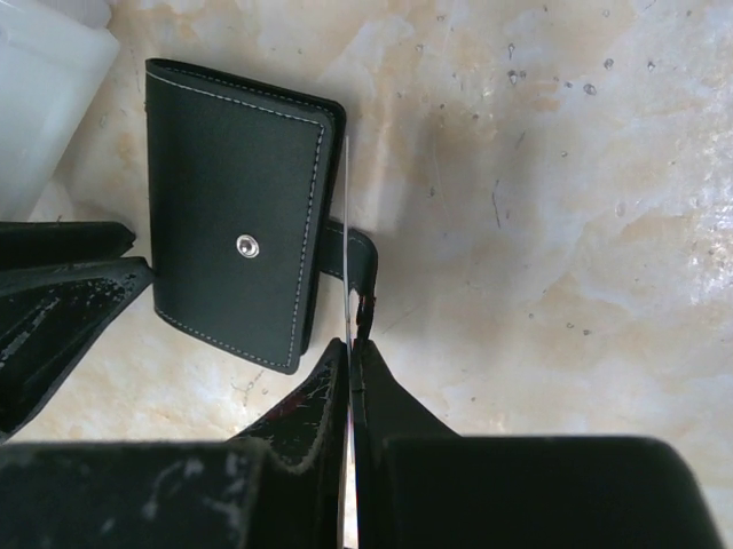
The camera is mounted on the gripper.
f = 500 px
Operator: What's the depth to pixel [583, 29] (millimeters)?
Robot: about 131 mm
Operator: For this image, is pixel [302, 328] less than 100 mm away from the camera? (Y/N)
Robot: N
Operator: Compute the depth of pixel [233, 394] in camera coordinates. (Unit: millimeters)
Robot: about 244 mm
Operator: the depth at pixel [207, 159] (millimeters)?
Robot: about 173 mm
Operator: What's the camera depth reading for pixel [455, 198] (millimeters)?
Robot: about 163 mm
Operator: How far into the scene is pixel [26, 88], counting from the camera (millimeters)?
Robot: about 162 mm
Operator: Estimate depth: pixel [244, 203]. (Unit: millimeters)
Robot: about 174 mm
